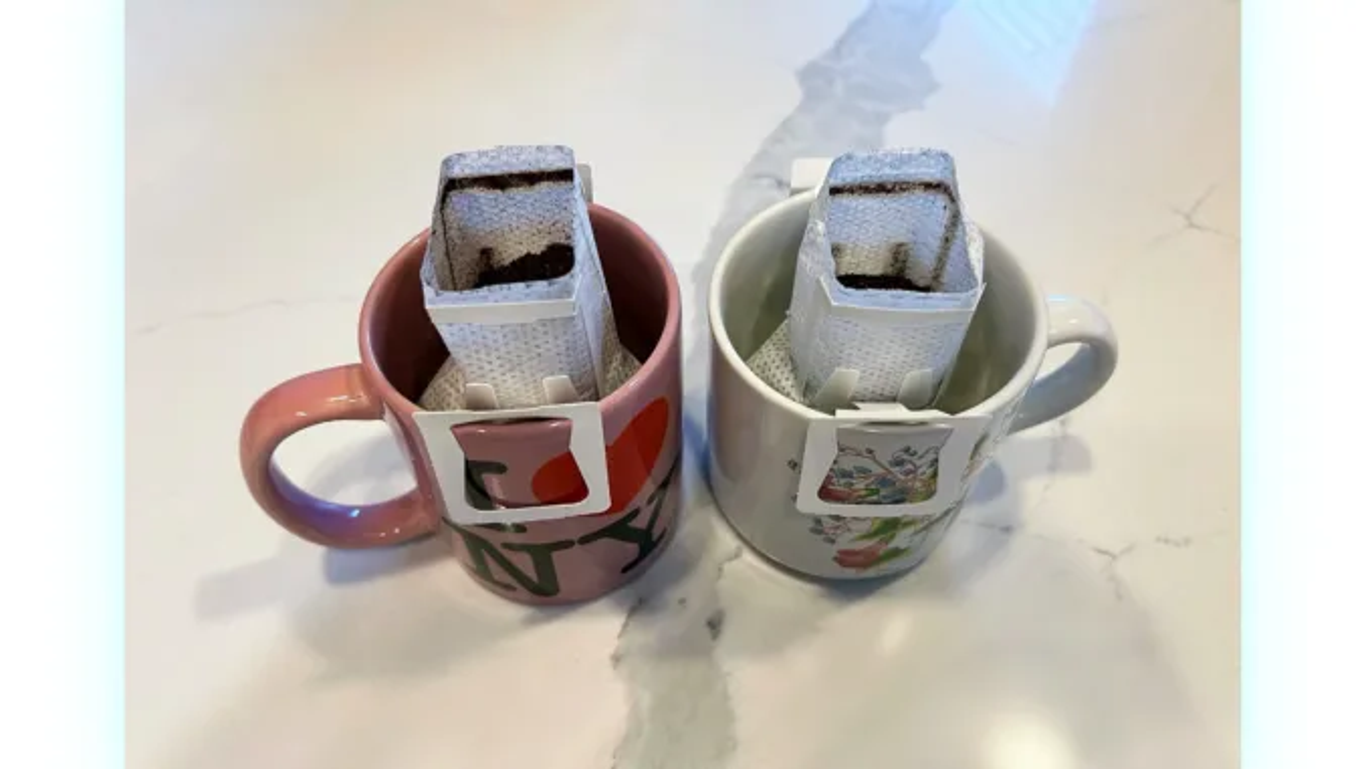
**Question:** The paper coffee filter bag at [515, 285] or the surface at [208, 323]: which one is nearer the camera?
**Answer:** the paper coffee filter bag at [515, 285]

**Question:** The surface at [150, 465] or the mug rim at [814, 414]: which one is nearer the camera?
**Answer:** the mug rim at [814, 414]

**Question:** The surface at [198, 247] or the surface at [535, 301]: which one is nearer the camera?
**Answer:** the surface at [535, 301]

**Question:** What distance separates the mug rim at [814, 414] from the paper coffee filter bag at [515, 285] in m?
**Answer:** 0.077 m

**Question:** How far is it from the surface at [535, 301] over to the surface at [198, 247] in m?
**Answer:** 0.198 m

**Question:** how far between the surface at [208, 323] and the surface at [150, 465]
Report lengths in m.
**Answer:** 0.052 m

